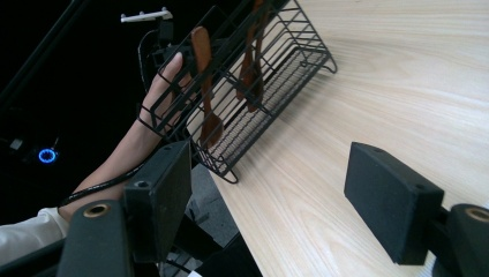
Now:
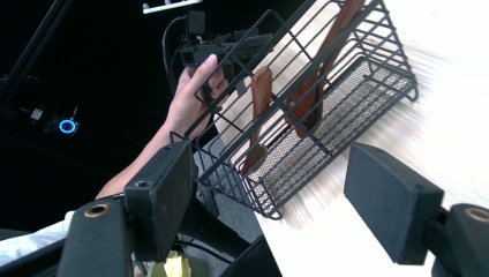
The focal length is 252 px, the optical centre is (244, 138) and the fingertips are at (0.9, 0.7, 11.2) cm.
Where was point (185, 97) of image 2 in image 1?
[156, 91]
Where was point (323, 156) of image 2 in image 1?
[263, 116]
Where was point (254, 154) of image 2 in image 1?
[209, 122]
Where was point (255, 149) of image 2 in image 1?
[209, 118]
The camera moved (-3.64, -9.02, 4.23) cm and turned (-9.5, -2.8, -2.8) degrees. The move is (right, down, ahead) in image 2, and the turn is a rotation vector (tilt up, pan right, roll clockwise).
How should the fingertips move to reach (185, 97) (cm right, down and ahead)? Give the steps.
Same point in image 1: (156, 91)
Lens distortion: small
Corrected for the turn = (156, 91) rotated by (9.5, 2.8, 2.8) degrees = (169, 43)
Shift in y = 43 - 97 = -54 px
Pixels from centre = 43 - 138 = -95 px
Depth = (focal length * move down - pixels from centre * move ahead) / shift = (252 * (-9.02) - (-95) * 4.23) / (-54) = (-2273.04 - (-401.85)) / (-54) = -1871.19 / (-54) = 34.7 cm
Right of the camera = (x - centre x) * depth / focal length = (185 - 244) * 34.7 / 252 = -8.1 cm
Down from the camera = (y - centre y) * depth / focal length = (97 - 138) * 34.7 / 252 = -5.6 cm
From the fingertips = (right, down, depth) - fingertips = (-8.1, -5.6, 34.7) - (0.9, 0.7, 11.2) = (-9.0, -6.3, 23.5) cm
Would the fingertips close on that exact spot? no
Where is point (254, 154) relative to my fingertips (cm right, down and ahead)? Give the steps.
Same point in image 1: (209, 122)
Lens distortion: small
Corrected for the turn = (209, 122) rotated by (9.5, 2.8, 2.8) degrees = (223, 78)
Shift in y = 78 - 154 = -76 px
Pixels from centre = 78 - 138 = -60 px
Depth = (focal length * move down - pixels from centre * move ahead) / shift = (252 * (-9.02) - (-60) * 4.23) / (-76) = (-2273.04 - (-253.8)) / (-76) = -2019.24 / (-76) = 26.6 cm
Right of the camera = (x - centre x) * depth / focal length = (254 - 244) * 26.6 / 252 = 1.1 cm
Down from the camera = (y - centre y) * depth / focal length = (154 - 138) * 26.6 / 252 = 1.7 cm
From the fingertips = (right, down, depth) - fingertips = (1.1, 1.7, 26.6) - (0.9, 0.7, 11.2) = (0.2, 1.0, 15.4) cm
Would the fingertips close on that exact spot? no
